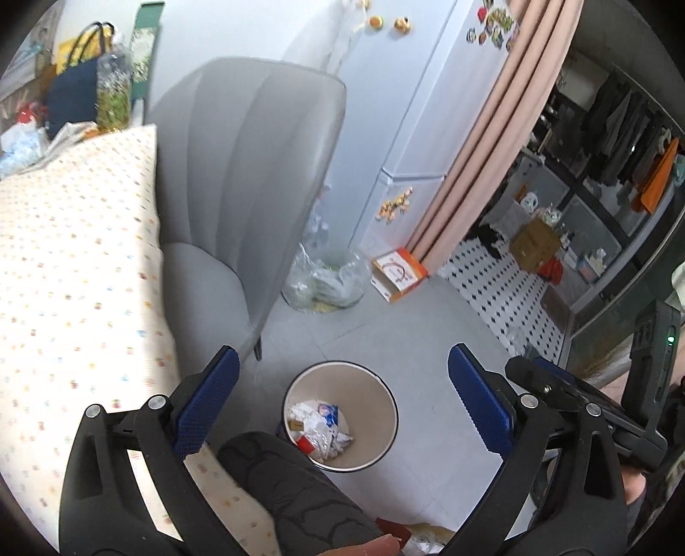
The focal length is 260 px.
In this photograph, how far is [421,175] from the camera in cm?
97.1

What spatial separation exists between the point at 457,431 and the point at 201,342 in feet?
3.436

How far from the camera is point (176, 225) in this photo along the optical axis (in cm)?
55.1

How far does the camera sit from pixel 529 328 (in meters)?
1.501

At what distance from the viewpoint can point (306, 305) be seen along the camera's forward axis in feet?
3.538

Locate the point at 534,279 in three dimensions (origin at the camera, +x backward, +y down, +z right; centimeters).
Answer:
(-202.1, 5.7, 182.4)

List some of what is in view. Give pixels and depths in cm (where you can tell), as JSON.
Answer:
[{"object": "round trash bin", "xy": [341, 380], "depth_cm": 58.6}, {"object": "white fridge", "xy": [410, 128], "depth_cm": 73.2}, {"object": "small cardboard box", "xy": [296, 424], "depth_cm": 60.7}, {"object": "big grey chair", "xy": [243, 192], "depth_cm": 47.3}, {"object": "pink curtain", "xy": [505, 141], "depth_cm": 84.9}, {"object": "clear plastic bag", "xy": [327, 280]}]

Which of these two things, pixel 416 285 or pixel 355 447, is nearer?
pixel 355 447

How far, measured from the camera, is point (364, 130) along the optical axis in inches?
34.06

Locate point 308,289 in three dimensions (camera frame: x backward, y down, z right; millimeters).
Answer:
(-1019, 60, -130)

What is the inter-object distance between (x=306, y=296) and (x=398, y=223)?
1.716 feet

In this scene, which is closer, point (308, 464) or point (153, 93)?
point (308, 464)

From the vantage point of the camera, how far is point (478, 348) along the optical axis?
4.107ft

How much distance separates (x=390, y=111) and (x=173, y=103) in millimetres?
668

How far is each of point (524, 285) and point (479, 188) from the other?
1.366 metres

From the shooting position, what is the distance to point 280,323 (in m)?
1.017

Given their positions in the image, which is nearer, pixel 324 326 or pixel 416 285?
pixel 324 326

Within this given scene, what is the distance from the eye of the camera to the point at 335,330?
1078mm
